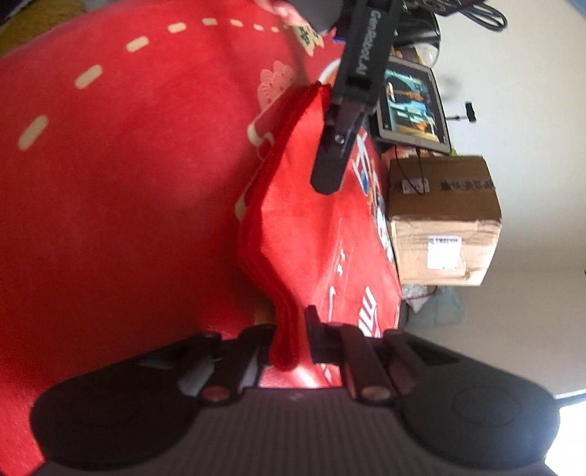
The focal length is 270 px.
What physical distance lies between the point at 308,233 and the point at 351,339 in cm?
9.9

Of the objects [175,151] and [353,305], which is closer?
[175,151]

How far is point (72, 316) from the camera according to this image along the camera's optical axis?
0.064 m

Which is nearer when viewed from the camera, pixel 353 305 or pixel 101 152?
pixel 101 152

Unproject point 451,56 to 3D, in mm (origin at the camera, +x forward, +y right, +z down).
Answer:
(647, 541, -675)

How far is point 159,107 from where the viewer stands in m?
0.093

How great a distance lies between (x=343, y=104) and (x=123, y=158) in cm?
9.2

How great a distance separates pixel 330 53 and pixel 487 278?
1618 millimetres

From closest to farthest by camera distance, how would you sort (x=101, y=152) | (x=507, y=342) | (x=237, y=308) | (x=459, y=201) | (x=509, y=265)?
(x=101, y=152)
(x=237, y=308)
(x=459, y=201)
(x=507, y=342)
(x=509, y=265)

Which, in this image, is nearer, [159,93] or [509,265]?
[159,93]

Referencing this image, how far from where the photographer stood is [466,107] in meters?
0.732

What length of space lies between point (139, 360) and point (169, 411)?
0.026 m

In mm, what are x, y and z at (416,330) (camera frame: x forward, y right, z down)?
(1380, 679, 446)

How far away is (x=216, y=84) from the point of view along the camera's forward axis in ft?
0.397

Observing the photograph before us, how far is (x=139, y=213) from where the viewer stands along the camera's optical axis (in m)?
0.089

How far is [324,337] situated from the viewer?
0.100 meters

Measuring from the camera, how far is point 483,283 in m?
1.358

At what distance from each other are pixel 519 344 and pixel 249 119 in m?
1.691

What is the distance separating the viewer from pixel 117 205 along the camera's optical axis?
0.081 m

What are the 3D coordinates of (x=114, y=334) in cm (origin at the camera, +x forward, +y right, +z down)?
(7.7, -6.4, 2.9)

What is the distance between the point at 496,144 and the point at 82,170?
4.143 ft

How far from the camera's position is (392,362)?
76 millimetres

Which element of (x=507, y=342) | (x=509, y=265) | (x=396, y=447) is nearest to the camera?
(x=396, y=447)
